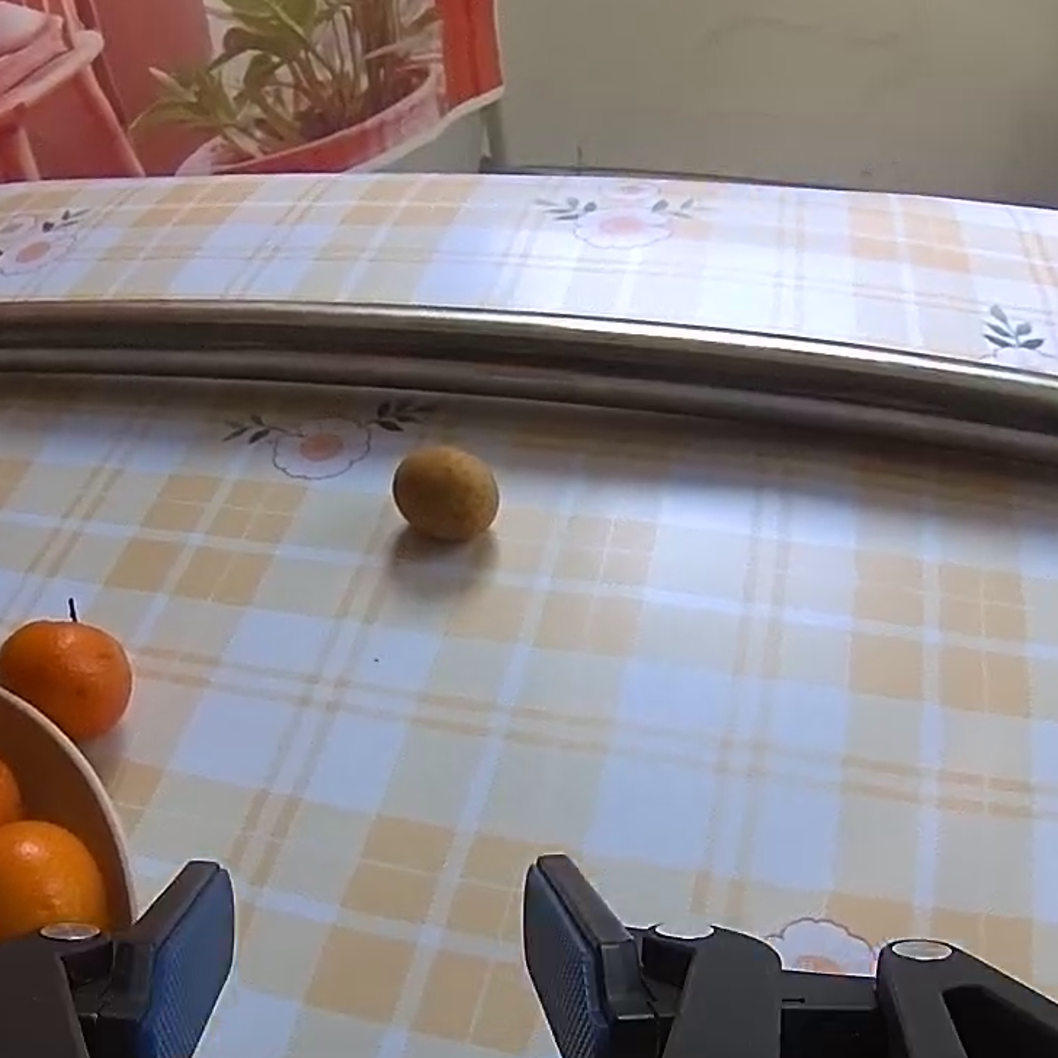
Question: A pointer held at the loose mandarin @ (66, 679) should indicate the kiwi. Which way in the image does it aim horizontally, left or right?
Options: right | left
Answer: right

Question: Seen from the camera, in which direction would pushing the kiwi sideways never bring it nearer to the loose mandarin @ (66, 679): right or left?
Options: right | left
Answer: right

